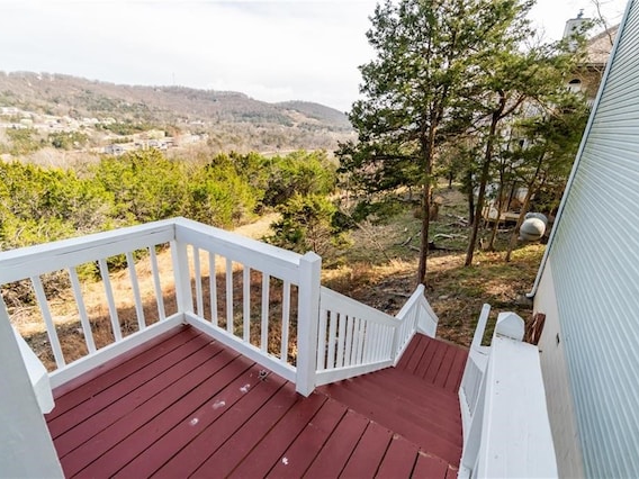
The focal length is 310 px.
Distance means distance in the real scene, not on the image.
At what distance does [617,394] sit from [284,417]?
1.90 m

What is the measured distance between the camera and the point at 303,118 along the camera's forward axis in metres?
23.5

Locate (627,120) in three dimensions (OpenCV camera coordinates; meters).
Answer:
(3.22, -1.24, 3.32)

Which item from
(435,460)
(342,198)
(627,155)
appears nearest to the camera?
(435,460)

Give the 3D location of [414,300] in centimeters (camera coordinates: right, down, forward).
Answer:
(136, 88, 447)

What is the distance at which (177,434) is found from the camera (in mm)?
1659

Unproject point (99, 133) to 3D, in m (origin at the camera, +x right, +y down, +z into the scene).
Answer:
(-6.50, -3.14, 9.01)

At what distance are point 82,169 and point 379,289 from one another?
9.69m

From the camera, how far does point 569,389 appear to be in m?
2.61

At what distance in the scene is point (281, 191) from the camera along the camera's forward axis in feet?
48.6

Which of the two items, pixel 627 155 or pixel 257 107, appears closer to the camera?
pixel 627 155

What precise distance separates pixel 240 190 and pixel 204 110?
921cm

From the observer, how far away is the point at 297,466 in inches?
61.7

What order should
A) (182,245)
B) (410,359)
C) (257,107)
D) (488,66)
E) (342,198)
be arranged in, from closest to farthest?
(182,245), (410,359), (488,66), (342,198), (257,107)

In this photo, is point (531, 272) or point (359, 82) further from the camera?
point (531, 272)

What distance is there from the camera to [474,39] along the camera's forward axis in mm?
6372

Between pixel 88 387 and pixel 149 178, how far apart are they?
9.78m

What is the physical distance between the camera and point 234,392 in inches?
76.6

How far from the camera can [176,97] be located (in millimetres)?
15172

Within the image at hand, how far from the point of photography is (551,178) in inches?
337

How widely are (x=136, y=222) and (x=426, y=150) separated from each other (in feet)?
27.8

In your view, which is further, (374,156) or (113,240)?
(374,156)

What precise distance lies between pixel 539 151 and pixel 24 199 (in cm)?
1198
